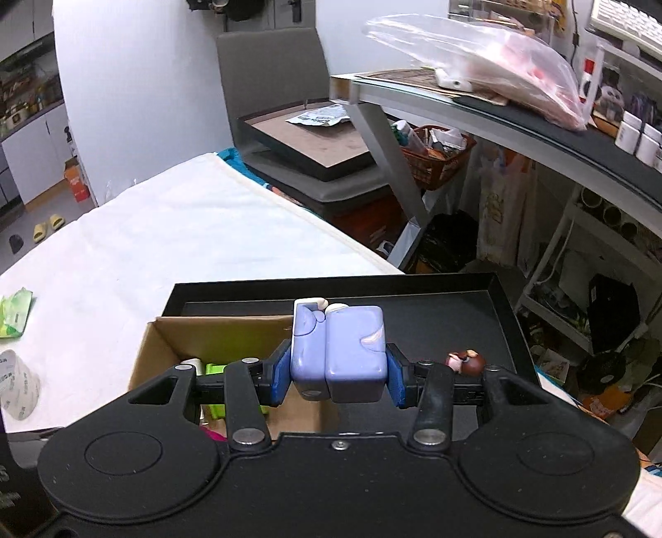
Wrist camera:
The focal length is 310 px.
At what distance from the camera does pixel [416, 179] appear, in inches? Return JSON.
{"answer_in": 24.4}
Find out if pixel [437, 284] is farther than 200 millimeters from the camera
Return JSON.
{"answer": true}
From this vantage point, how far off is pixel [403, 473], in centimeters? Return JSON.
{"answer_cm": 4.6}
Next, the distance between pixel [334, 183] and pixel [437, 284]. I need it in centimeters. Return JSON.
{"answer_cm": 36.2}
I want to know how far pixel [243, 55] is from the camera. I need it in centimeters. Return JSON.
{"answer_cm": 72.0}
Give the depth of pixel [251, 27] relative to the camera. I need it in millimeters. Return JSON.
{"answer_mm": 1075}
